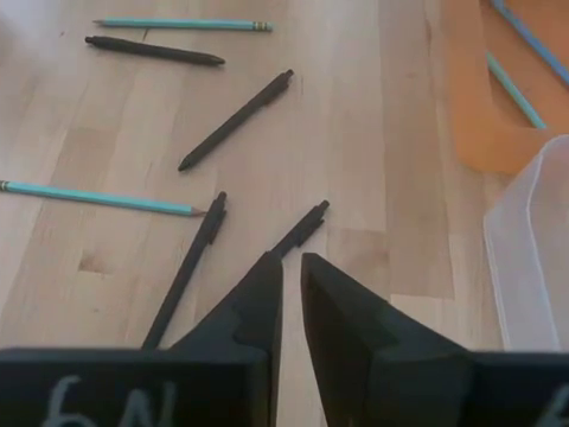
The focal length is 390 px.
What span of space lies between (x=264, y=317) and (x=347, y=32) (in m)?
0.399

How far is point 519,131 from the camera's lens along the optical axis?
0.298m

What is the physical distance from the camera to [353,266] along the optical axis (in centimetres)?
30.0

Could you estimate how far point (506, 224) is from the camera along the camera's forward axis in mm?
292

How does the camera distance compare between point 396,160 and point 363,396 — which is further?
point 396,160

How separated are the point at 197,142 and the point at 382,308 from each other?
28.9cm

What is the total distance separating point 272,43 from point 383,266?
24.7 cm

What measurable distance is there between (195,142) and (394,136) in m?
0.177

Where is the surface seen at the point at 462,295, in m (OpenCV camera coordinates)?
(0.131, 0.061, 0.298)

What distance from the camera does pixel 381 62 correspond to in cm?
38.9

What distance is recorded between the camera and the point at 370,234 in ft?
1.024

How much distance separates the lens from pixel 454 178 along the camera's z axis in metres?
0.340

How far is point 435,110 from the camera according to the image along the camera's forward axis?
36.8 centimetres

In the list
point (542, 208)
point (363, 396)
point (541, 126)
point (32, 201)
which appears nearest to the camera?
point (363, 396)

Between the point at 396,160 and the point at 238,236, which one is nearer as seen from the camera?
the point at 238,236

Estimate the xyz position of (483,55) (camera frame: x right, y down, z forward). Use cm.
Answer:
(15.3, -12.3, 31.2)

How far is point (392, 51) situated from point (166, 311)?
1.077 ft

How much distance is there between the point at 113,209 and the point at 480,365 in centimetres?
30.9

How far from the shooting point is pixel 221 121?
1.133 ft

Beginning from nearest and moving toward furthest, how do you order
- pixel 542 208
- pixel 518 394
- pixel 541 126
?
pixel 518 394 → pixel 542 208 → pixel 541 126

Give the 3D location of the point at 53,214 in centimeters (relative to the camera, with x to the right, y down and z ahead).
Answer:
(-18.8, 0.0, 29.5)

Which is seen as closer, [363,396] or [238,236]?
[363,396]

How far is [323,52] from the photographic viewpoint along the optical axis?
390 mm
